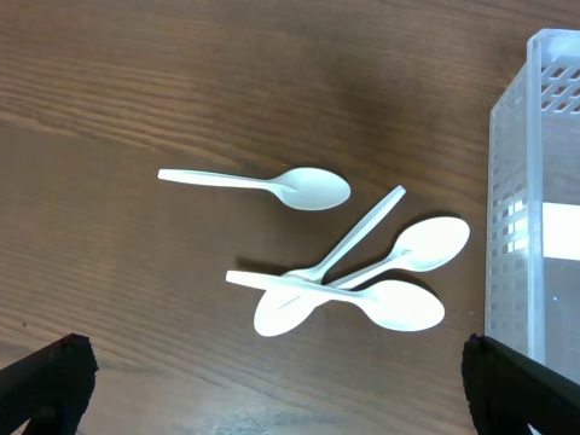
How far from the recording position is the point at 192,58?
1.229 ft

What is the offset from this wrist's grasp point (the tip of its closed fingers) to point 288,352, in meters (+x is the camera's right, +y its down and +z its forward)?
(0.003, 0.073, 0.214)

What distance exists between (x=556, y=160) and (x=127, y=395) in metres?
0.41

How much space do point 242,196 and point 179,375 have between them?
15.5 centimetres

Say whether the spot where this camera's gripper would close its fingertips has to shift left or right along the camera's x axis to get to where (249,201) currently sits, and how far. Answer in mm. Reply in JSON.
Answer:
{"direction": "left", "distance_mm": 30}

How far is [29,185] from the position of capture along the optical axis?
348 millimetres

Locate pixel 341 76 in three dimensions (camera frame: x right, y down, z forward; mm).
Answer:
(47, -130, 365)

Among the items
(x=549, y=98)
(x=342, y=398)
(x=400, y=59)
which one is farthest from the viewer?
(x=400, y=59)

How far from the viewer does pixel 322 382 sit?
304 mm

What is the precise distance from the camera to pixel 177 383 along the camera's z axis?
30.6 cm

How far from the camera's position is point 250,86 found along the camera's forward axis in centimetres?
36.5

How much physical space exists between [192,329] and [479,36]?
1.208 ft

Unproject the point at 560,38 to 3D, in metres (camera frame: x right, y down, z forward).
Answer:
(0.184, -0.123, 0.274)

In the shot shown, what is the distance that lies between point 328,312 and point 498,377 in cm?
23.8

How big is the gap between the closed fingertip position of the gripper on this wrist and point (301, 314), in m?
0.22

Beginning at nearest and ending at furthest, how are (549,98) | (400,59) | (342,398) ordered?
(342,398), (549,98), (400,59)

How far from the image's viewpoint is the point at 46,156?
355 millimetres

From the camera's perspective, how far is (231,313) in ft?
1.04

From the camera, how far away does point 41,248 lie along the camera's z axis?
334 millimetres

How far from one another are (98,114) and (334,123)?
8.73 inches

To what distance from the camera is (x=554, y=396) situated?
0.07m

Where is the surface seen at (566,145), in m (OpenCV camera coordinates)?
(0.236, -0.062, 0.343)

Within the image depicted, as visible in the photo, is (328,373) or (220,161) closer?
(328,373)

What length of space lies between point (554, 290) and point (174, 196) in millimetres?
320

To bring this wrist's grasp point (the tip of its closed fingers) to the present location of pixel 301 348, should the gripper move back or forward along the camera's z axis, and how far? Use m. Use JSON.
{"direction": "forward", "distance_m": 0.215}

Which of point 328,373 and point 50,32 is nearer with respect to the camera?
point 328,373

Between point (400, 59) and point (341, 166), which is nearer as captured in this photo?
point (341, 166)
